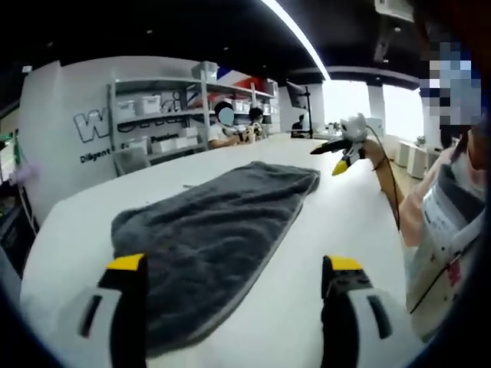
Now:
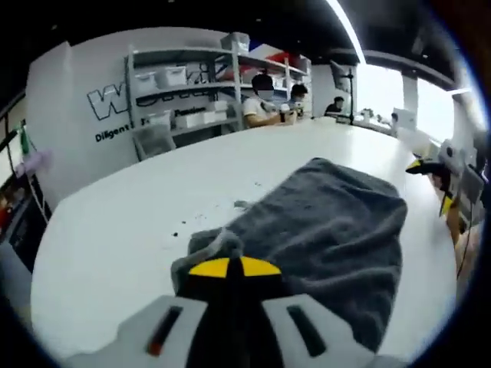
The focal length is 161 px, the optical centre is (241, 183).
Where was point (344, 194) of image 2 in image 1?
[261, 177]
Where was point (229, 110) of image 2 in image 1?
[198, 135]
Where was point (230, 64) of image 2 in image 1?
[200, 92]
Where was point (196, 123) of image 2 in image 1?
[170, 148]
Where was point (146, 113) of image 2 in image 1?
[126, 139]
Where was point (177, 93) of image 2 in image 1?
[153, 121]
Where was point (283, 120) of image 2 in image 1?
[242, 140]
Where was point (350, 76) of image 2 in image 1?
[307, 94]
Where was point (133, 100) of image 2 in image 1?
[114, 125]
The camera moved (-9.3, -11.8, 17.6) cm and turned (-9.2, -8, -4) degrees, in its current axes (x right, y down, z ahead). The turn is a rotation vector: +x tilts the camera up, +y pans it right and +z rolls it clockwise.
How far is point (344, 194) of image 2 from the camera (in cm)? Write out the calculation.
In image 1: (261, 177)
Lens distortion: too large to triangulate
Depth by eye ≈ 30.8 cm
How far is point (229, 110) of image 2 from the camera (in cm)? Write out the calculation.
In image 1: (198, 135)
Lens distortion: too large to triangulate
Depth by eye ≈ 230.0 cm
